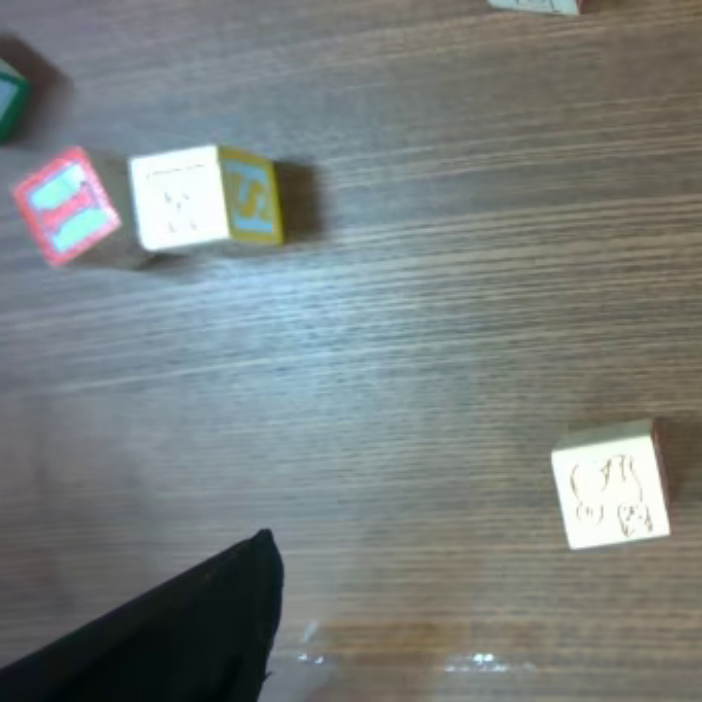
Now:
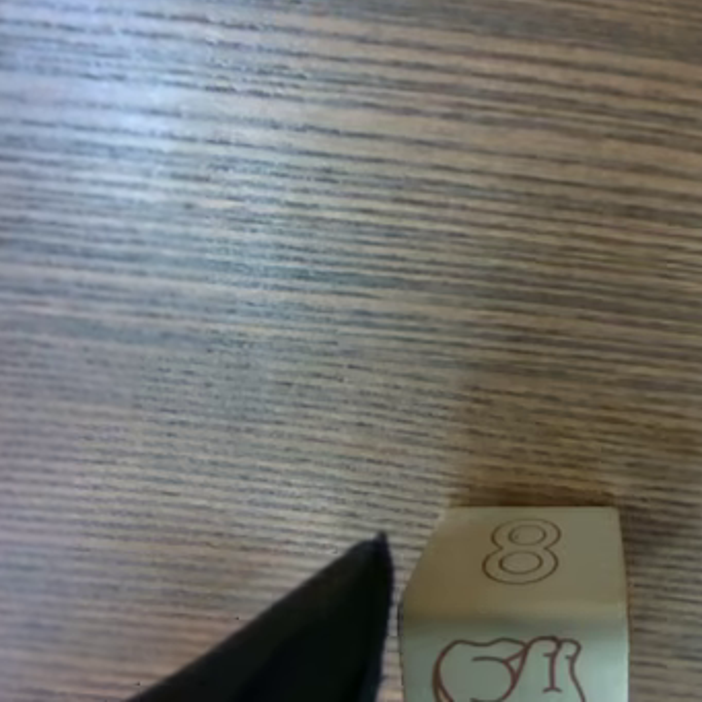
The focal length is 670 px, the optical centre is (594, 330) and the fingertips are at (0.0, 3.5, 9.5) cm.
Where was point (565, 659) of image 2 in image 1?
[627, 465]
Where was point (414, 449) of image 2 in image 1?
[547, 405]
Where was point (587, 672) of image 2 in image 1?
[637, 469]
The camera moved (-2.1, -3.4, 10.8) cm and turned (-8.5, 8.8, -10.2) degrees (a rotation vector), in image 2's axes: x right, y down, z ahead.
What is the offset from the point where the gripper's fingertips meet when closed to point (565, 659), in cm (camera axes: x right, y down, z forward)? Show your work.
Match in image 1: (627, 465)
Lens distortion: small
Without the rotation = (627, 465) rotated by (8.5, -8.8, 10.2) degrees = (509, 359)
Disparity in y = 359 - 659 = -300 px
Pixels from centre = 359 - 330 = 29 px
Depth = (focal length * move down - pixels from centre * move ahead) / disparity = (670 * (-3.4) - 29 * 10.8) / (-300) = (-2278 - 313.2) / (-300) = -2591.2 / (-300) = 8.6 cm
Right of the camera = (x - centre x) * depth / focal length = (565 - 594) * 8.6 / 670 = -0.4 cm
Down from the camera = (y - centre y) * depth / focal length = (659 - 330) * 8.6 / 670 = 4.2 cm
Offset = (right, down, depth) - fingertips = (-0.4, 4.2, 8.6) - (0.0, 3.5, 9.5) = (-0.4, 0.7, -0.9) cm
Is that point where the fingertips would close? yes
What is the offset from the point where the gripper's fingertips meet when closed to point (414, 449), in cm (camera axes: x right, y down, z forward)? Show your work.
Match in image 1: (547, 405)
Lens distortion: small
Without the rotation = (547, 405) rotated by (8.5, -8.8, 10.2) degrees = (438, 287)
Disparity in y = 287 - 449 = -162 px
Pixels from centre = 287 - 330 = -43 px
Depth = (focal length * move down - pixels from centre * move ahead) / disparity = (670 * (-3.4) - (-43) * 10.8) / (-162) = (-2278 - (-464.4)) / (-162) = -1813.6 / (-162) = 11.2 cm
Right of the camera = (x - centre x) * depth / focal length = (414 - 594) * 11.2 / 670 = -3.0 cm
Down from the camera = (y - centre y) * depth / focal length = (449 - 330) * 11.2 / 670 = 2.0 cm
Offset = (right, down, depth) - fingertips = (-3.0, 2.0, 11.2) - (0.0, 3.5, 9.5) = (-3.0, -1.5, 1.7) cm
Is that point where the fingertips would close? no
